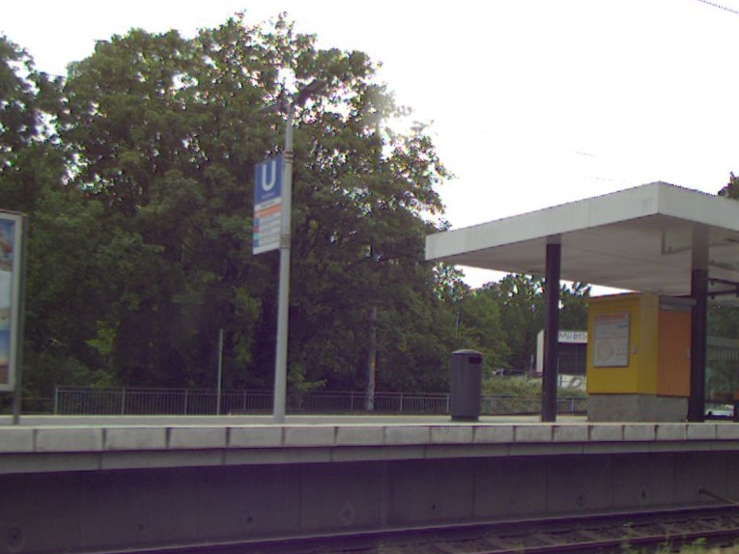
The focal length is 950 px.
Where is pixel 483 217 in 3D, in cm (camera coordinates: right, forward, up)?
(182, 1550, 90)

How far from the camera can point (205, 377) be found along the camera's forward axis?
1396 inches

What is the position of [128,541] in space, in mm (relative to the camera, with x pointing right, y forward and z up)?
(-2310, 8836, -2433)

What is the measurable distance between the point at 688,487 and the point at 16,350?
9.27 meters

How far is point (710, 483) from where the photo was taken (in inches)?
545

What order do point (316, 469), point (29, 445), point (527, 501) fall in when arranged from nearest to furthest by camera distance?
point (29, 445) < point (316, 469) < point (527, 501)

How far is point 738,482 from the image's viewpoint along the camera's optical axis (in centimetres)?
1424

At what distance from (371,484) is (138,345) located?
1010 inches

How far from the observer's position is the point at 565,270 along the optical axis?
18.2 meters

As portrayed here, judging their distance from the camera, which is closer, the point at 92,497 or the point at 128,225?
the point at 92,497

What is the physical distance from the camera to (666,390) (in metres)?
15.9

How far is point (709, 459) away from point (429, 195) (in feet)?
72.7

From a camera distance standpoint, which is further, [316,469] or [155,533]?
[316,469]

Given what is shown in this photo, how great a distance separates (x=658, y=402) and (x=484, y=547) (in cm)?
763

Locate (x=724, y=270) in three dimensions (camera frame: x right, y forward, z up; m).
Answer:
(6.50, 17.81, 0.08)

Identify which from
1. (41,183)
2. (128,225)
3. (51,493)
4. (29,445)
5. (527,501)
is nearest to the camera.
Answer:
(29,445)

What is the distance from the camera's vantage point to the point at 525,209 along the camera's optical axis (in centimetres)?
1473

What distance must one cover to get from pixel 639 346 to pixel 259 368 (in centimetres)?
2271

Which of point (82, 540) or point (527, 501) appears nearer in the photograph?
point (82, 540)

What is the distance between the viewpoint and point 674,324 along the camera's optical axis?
16032mm

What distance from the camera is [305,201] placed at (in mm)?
33403

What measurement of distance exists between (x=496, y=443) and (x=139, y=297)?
2434 cm

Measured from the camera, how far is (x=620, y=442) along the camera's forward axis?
1197 centimetres
